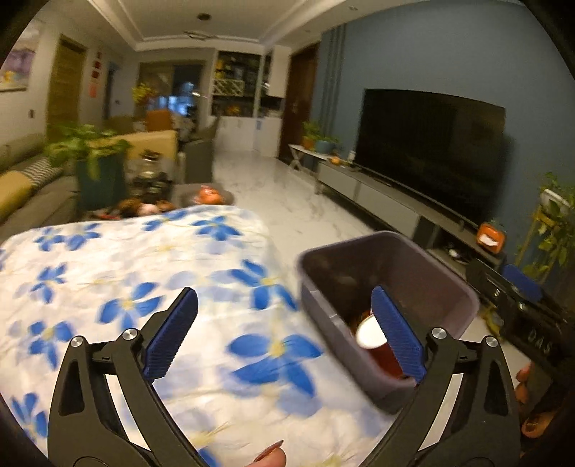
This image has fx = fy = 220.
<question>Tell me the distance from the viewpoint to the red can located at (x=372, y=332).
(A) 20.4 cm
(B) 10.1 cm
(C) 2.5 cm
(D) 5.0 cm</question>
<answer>A</answer>
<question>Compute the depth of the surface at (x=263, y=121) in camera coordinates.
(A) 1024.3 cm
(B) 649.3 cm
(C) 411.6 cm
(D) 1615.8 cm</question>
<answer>C</answer>
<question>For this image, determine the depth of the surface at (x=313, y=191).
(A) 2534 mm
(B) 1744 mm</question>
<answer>A</answer>
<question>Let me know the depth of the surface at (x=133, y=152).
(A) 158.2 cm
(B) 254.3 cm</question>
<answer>A</answer>
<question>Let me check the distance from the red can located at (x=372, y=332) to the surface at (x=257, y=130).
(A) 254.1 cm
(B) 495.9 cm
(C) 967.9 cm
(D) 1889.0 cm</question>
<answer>B</answer>
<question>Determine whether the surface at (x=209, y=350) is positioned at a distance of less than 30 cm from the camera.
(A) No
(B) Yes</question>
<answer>B</answer>
